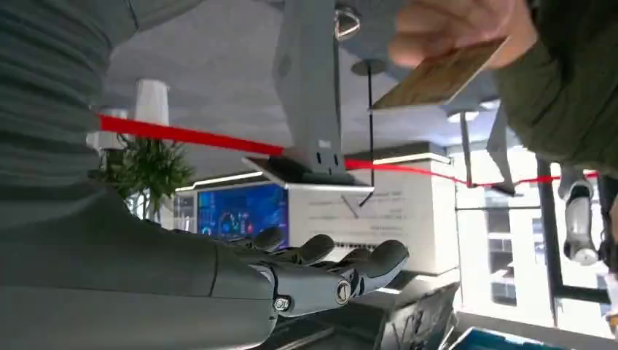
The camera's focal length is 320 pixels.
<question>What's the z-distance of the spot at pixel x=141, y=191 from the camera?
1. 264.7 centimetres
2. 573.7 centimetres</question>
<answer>1</answer>
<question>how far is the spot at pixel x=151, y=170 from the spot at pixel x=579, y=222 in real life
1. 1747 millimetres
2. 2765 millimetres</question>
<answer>2</answer>
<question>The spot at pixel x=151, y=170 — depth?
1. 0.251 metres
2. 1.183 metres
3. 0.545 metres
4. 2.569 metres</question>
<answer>4</answer>
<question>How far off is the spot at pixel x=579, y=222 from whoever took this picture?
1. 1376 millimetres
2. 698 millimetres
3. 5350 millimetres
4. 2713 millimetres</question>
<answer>1</answer>
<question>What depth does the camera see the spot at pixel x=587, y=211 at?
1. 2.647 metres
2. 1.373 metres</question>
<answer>2</answer>
